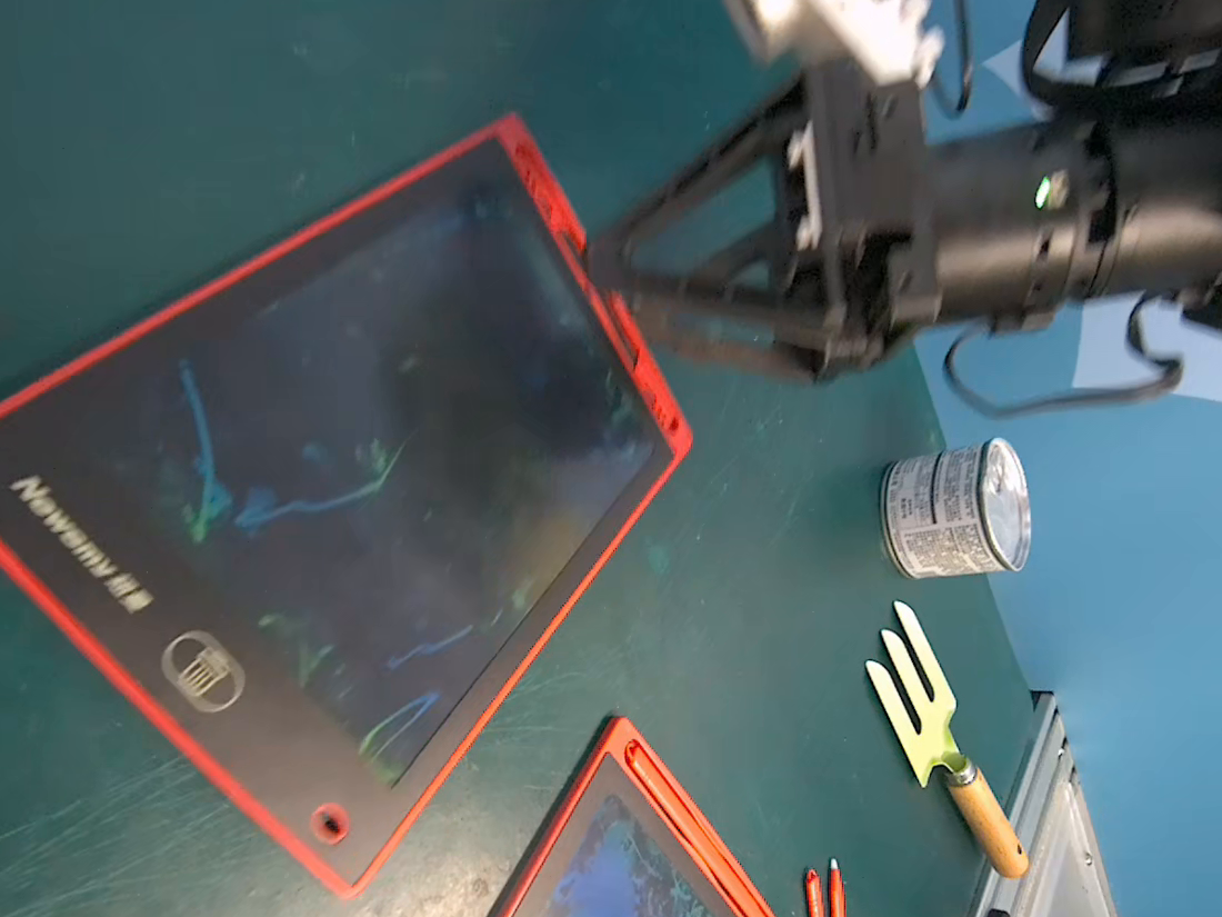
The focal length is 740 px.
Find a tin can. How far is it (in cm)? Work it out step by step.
Pixel: (953, 506)
Opposite edges: (950, 451), (962, 576)
Apparent size = √((962 - 950)² + (576 - 451)²) = 126 px
Actual size ≈ 6.9 cm
Distance from the camera = focal length × actual size / apparent size = 740 × 6.9 / 126 = 40.5 cm
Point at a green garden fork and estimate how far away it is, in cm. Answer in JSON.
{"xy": [939, 741], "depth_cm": 45.9}
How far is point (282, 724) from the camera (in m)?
0.200
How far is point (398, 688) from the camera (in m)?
0.223
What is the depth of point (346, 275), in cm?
22.6
